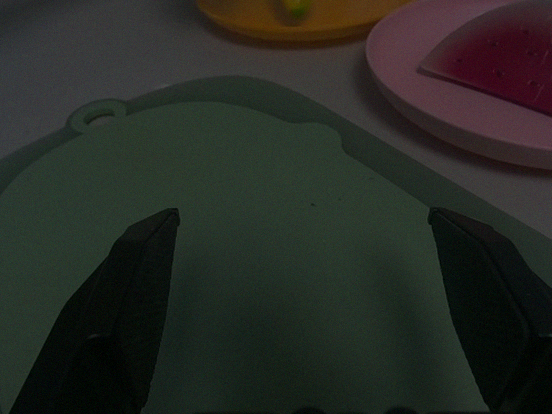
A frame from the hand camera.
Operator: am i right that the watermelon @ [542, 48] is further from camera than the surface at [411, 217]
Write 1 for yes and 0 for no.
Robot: 1
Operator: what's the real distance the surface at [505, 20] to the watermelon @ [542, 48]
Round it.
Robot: approximately 0.03 meters
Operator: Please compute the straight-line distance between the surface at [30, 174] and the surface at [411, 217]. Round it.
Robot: approximately 0.20 meters
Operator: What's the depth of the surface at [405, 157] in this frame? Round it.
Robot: approximately 0.23 meters
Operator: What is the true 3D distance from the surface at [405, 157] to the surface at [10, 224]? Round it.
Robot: approximately 0.21 meters
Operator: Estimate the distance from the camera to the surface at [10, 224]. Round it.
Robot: approximately 0.22 meters
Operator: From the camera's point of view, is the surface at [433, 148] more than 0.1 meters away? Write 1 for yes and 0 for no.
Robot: 1
